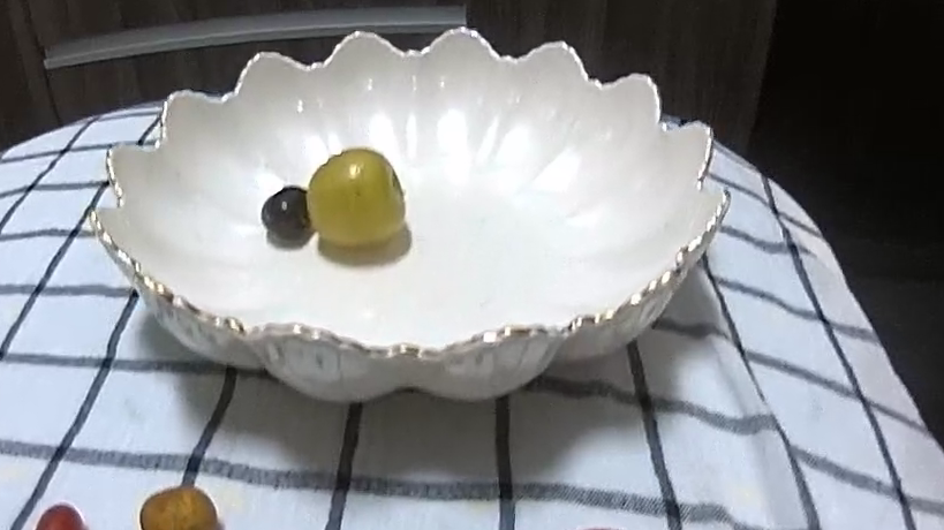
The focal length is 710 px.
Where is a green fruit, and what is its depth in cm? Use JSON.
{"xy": [354, 195], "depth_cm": 31.6}
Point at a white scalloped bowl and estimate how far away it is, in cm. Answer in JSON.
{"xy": [259, 126], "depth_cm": 39.1}
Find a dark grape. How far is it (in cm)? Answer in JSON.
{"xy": [284, 216], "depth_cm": 34.5}
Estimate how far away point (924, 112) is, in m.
0.473
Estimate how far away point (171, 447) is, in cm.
27.4
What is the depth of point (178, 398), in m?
0.293
